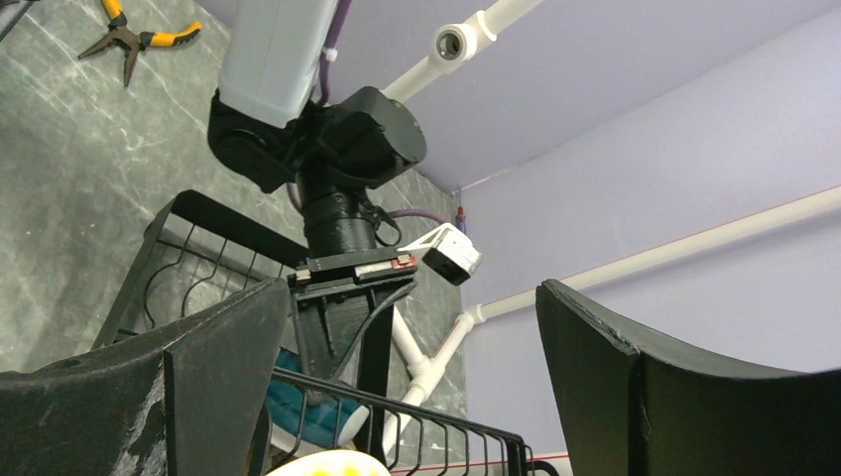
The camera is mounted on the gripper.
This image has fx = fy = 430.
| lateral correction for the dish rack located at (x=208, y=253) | Left |
